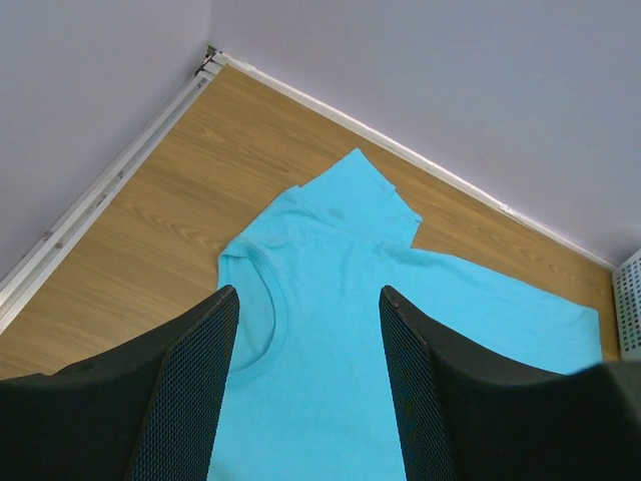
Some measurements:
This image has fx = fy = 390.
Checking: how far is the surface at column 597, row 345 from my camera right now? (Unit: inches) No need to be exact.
26 in.
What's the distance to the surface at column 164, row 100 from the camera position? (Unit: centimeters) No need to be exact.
60 cm.
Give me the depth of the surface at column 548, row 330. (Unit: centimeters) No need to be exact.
63 cm.
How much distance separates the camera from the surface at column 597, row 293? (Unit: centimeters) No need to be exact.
72 cm.
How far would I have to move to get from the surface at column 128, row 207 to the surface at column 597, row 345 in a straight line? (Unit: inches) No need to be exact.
30 in.
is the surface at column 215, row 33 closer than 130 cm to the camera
Yes.
